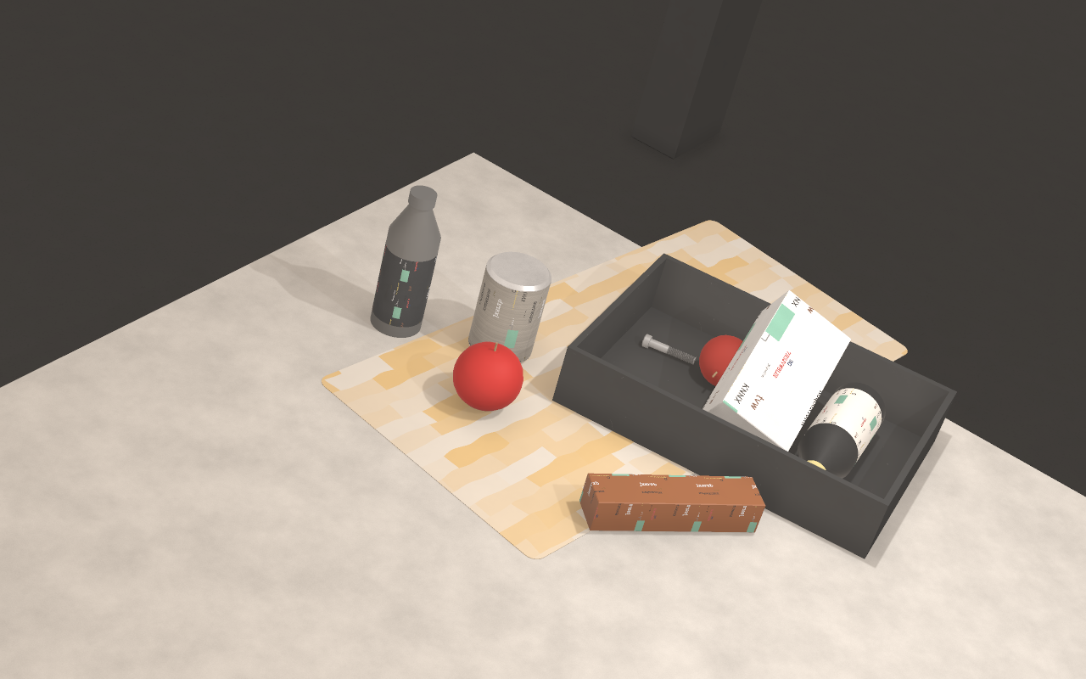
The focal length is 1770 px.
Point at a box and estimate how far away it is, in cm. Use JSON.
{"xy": [779, 371], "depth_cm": 191.2}
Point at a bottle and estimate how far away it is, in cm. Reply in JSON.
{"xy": [407, 266], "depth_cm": 193.2}
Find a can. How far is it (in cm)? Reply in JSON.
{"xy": [511, 302], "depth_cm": 193.4}
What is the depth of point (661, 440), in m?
1.91
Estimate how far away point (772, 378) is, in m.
1.91
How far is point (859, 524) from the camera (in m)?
1.84
